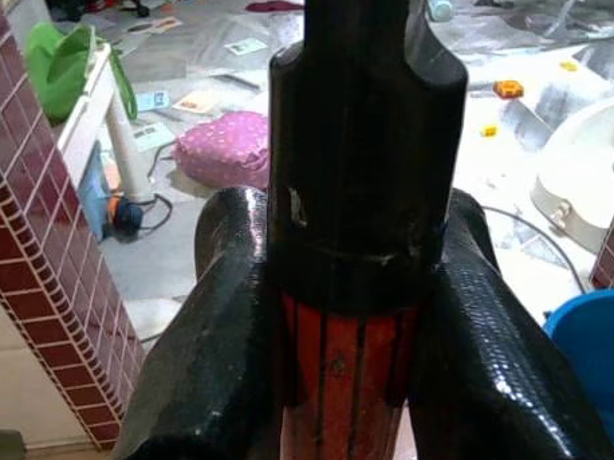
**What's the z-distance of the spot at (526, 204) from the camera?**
46.9 inches, roughly.

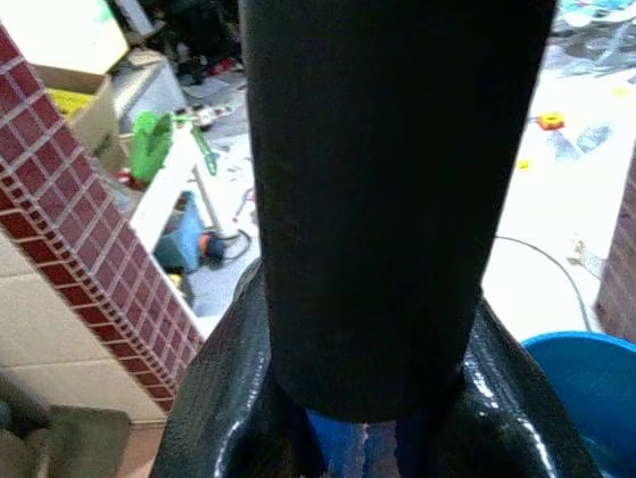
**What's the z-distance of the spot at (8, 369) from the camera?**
35.7 inches, roughly.

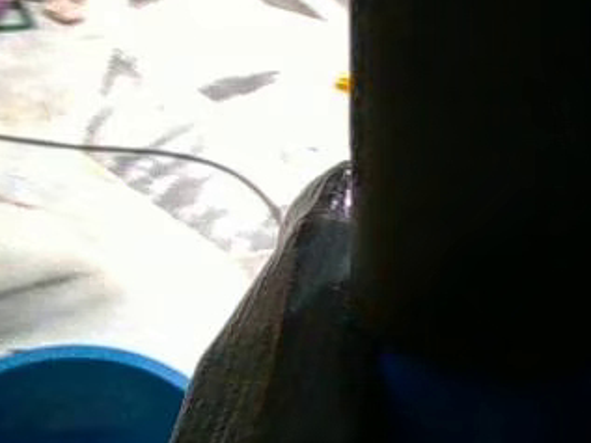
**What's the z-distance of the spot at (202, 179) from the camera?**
44.8 inches, roughly.

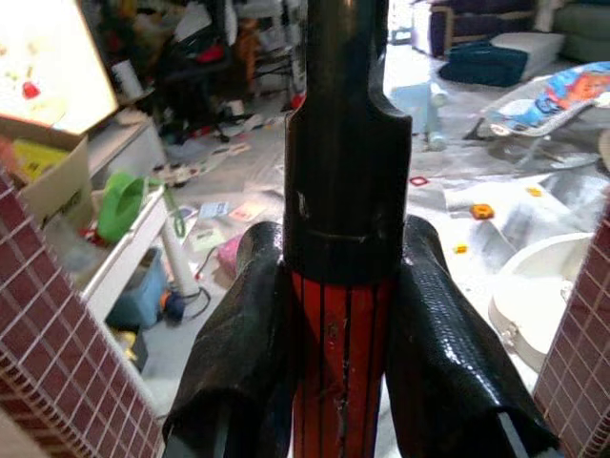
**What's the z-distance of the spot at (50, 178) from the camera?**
35.7 inches, roughly.

